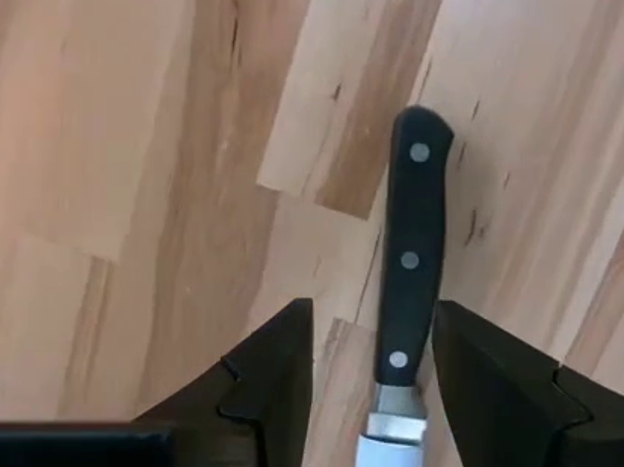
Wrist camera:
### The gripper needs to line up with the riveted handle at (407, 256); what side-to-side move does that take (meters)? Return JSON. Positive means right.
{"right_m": 0.018}

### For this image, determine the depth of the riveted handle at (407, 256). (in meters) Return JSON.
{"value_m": 0.171}

